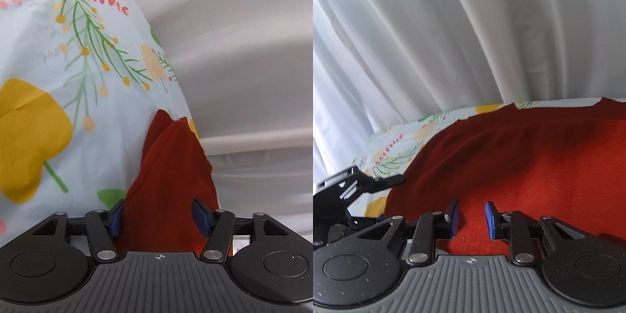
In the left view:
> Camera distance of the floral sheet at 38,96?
about 10.2 cm
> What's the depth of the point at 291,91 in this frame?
about 27.2 cm
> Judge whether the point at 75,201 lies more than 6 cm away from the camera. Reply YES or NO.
YES
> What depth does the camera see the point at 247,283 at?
about 4.2 cm
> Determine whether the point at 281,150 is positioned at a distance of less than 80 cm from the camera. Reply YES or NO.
YES
